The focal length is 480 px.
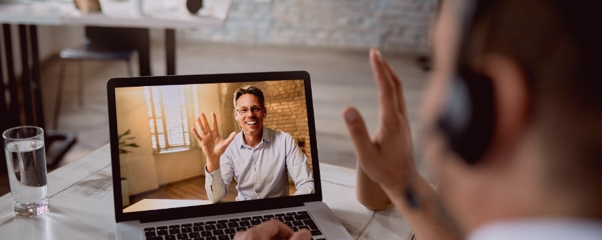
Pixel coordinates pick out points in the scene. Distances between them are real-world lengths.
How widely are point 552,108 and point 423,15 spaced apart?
4828mm

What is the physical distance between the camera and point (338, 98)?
12.2ft

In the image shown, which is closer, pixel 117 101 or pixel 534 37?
pixel 534 37

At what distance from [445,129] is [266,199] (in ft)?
2.17

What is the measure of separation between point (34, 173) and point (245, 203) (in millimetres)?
418

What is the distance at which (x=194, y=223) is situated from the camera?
35.0 inches

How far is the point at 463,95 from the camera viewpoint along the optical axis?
1.01 ft

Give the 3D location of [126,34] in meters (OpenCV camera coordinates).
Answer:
(-1.05, -0.52, 2.89)

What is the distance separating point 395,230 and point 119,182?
1.75 feet

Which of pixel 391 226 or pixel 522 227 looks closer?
pixel 522 227

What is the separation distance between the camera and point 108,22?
2131 millimetres

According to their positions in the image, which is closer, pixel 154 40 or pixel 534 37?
pixel 534 37

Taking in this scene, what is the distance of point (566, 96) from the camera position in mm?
267

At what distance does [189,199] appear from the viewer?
36.0 inches

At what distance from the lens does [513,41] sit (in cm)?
28

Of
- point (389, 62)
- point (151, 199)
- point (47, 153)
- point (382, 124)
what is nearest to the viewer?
point (382, 124)

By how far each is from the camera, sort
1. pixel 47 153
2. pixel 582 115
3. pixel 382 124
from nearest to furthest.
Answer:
pixel 582 115 → pixel 382 124 → pixel 47 153

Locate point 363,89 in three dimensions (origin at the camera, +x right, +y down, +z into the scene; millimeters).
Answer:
(511, -250, 3937)

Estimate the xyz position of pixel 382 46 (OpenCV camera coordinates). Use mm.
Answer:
(847, -769, 4999)

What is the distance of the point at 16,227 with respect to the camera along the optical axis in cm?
88

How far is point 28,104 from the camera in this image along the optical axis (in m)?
2.40

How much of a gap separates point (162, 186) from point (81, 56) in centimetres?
207

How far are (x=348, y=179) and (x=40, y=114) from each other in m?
2.12
